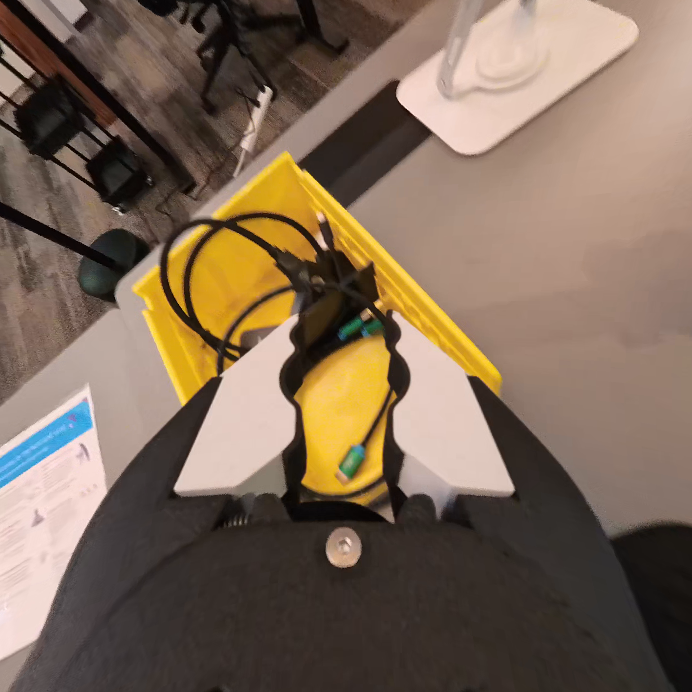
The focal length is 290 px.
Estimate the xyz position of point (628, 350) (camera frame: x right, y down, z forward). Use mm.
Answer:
(247, 4, 253)

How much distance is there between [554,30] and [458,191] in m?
0.229

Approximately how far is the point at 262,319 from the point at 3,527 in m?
0.500

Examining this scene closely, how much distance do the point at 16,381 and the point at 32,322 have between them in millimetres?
331

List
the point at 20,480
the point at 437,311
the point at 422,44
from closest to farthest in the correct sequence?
the point at 437,311
the point at 422,44
the point at 20,480

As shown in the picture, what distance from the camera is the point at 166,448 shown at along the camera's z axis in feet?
0.230

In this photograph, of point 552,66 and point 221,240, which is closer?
point 221,240

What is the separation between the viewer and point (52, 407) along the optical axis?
45.8 cm

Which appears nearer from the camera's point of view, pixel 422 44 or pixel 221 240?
pixel 221 240

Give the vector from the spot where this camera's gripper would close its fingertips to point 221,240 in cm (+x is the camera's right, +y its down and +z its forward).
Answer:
(-13.4, -9.8, 16.1)

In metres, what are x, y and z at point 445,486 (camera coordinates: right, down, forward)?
(0.021, 0.030, 0.062)

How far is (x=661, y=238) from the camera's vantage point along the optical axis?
267 mm

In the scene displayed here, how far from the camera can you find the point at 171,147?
1653 millimetres

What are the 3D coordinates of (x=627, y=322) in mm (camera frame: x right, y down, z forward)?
(251, -21, 259)

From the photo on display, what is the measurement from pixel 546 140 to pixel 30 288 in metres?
2.485

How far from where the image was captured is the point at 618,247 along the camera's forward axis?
0.275 m

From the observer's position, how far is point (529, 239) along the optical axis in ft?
0.985

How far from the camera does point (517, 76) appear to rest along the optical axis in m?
0.340

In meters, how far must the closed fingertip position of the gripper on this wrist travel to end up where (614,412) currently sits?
0.256

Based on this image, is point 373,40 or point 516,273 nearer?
point 516,273

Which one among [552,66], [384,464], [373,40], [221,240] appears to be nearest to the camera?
[384,464]

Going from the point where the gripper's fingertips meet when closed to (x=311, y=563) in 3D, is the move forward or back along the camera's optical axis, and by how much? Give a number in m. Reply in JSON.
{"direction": "back", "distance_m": 0.104}

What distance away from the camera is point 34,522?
1.350ft

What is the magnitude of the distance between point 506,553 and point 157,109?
257.6cm

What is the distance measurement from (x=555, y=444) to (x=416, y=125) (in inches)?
15.76

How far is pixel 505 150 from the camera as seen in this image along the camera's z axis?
0.331 meters

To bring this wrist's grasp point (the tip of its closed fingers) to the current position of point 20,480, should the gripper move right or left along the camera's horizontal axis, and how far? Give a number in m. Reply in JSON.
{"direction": "left", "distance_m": 0.493}
